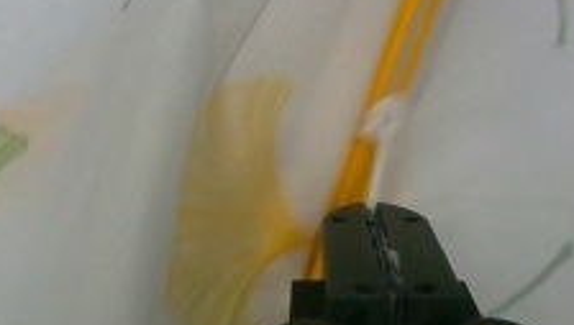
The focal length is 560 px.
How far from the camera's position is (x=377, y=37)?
15.4cm

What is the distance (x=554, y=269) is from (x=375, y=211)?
0.044 metres

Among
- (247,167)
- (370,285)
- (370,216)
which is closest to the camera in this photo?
(370,285)

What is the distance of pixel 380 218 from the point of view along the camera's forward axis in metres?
0.106

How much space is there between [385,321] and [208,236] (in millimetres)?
57

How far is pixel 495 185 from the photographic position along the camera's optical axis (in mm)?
131

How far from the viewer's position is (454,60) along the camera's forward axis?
0.158 metres

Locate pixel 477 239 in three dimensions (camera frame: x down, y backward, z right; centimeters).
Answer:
(1.8, -12.5, 4.4)

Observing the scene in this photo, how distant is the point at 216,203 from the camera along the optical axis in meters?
0.128

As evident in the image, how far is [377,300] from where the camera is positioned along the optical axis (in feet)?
0.250

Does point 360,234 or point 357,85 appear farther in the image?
point 357,85

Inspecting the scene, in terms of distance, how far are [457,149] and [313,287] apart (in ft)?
0.214

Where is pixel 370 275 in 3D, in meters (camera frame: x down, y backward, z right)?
(0.017, -0.083, 0.013)

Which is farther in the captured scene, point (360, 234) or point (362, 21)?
point (362, 21)

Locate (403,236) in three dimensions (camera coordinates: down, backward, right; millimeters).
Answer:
(13, -93, 20)

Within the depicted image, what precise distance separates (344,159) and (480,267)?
1.59 inches

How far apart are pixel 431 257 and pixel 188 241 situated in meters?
0.057

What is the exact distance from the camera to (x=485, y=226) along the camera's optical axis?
0.126 m

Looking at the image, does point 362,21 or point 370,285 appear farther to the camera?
point 362,21

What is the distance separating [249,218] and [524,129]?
75mm

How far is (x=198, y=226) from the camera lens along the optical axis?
0.125 metres

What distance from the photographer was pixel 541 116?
144 mm

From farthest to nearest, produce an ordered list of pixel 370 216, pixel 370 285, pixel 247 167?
pixel 247 167 → pixel 370 216 → pixel 370 285
